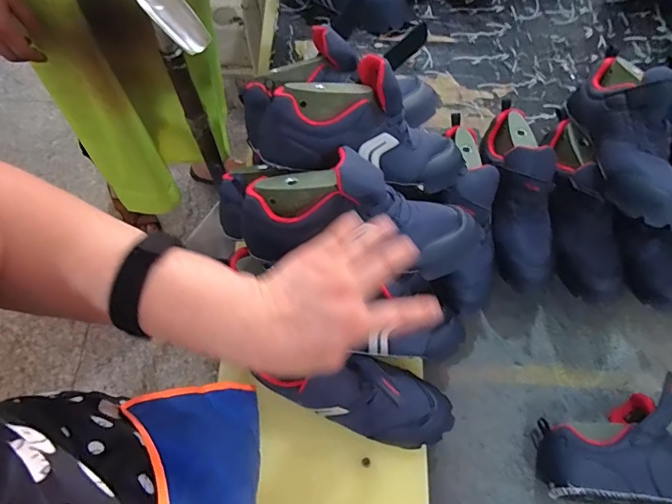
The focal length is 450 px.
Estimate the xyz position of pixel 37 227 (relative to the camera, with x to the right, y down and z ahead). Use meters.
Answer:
(-0.190, -0.016, 0.286)

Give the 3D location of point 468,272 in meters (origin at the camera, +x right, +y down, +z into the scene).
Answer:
(0.170, 0.026, 0.578)

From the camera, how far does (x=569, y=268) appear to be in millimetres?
623

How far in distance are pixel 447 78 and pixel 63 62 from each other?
26.40 inches

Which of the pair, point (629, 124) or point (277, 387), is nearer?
point (277, 387)

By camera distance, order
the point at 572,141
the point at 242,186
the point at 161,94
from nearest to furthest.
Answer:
1. the point at 242,186
2. the point at 572,141
3. the point at 161,94

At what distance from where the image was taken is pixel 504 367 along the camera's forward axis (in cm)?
64.6

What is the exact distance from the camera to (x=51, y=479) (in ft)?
0.60

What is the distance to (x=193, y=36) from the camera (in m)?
0.65

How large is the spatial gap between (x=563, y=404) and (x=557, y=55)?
1.977 feet

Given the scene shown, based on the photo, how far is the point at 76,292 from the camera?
0.29 m

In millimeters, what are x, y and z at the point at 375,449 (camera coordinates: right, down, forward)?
(49, 244, 555)

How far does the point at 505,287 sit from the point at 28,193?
61.8cm

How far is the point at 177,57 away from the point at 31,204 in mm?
571

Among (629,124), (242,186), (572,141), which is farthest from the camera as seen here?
(572,141)

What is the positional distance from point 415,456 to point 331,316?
1.003ft

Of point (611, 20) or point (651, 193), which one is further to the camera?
point (611, 20)

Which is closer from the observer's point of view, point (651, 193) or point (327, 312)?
point (327, 312)

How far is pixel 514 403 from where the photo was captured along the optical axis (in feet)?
2.04

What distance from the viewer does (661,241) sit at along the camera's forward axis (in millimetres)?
582

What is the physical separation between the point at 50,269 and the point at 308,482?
401 mm

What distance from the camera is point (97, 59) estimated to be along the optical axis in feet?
2.53

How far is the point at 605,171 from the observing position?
22.14 inches
